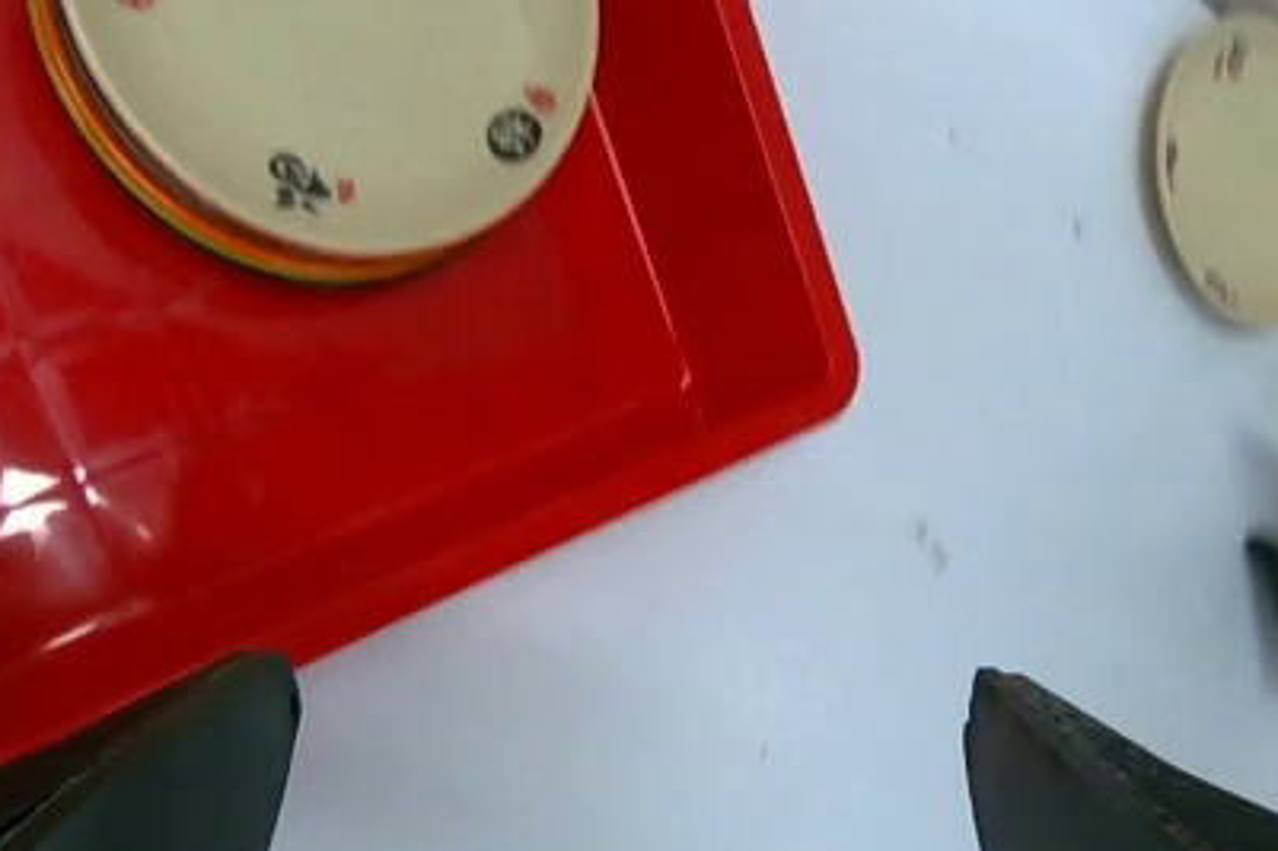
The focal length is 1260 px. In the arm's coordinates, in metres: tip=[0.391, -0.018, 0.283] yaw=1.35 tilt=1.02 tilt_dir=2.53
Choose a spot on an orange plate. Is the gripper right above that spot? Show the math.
Orange plate: at (208, 231)
Where the gripper would land: (196, 619)
Error right in the image ≈ -0.005 m
Error up in the image ≈ 0.109 m
Image right, in the arm's axes = (cos(yaw), sin(yaw)) = (cos(1.35), sin(1.35)) = (0.219, 0.976)
Image up, in the arm's axes = (-sin(yaw), cos(yaw)) = (-0.976, 0.219)
Move = error right * image right + error up * image up = -0.005 * (0.219, 0.976) + 0.109 * (-0.976, 0.219) = (-0.107, 0.019) m
Goal = tip + move = (0.391, -0.018) + (-0.107, 0.019) = (0.284, 0.001) m
Length of the move = sqrt((-0.107)^2 + 0.019^2) = 0.109 m
Lined up (within 0.02 m)? 0.109 >= 0.02, so no
